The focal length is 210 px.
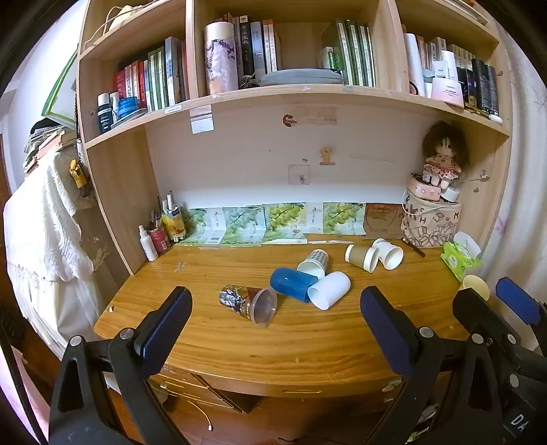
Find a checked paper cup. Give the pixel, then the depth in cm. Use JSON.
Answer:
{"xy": [313, 262], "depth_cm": 51.0}

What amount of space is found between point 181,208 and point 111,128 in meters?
0.436

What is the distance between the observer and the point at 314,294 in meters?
0.463

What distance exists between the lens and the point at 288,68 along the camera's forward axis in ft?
1.641

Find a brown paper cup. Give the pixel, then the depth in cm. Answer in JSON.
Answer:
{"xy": [361, 257], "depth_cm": 52.9}

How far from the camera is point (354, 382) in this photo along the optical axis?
0.290 metres

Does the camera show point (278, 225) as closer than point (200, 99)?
No

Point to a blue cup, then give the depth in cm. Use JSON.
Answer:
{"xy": [292, 283], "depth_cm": 47.5}

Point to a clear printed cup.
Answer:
[250,301]

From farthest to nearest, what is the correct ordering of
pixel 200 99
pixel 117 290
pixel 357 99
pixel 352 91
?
pixel 117 290
pixel 357 99
pixel 200 99
pixel 352 91

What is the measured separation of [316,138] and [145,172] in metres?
0.618

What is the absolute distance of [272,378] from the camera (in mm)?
318

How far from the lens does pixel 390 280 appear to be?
1.644 feet

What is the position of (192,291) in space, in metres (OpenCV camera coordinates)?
(-0.222, 0.173, 0.532)

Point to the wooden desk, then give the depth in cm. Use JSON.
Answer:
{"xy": [308, 346], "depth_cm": 37.5}

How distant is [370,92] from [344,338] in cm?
47.8

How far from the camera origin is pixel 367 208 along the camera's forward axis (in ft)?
2.318

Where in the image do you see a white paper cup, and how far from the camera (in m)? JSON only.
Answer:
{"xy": [388, 253], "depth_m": 0.515}

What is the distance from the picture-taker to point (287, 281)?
1.579ft

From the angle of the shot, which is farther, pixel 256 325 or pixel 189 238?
pixel 189 238

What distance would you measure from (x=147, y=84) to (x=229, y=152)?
0.362 metres

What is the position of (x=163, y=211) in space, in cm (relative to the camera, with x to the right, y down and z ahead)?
(-40.3, -6.5, 69.7)

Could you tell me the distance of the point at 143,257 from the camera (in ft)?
2.148
